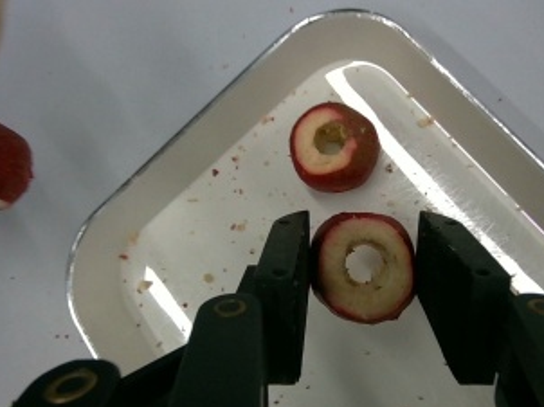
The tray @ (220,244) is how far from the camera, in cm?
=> Depth: 15 cm.
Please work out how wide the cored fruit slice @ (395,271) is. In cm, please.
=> roughly 2 cm
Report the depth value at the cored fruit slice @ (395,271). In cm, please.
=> It's roughly 8 cm from the lens.
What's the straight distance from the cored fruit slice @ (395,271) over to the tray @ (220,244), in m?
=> Straight line: 0.08 m.
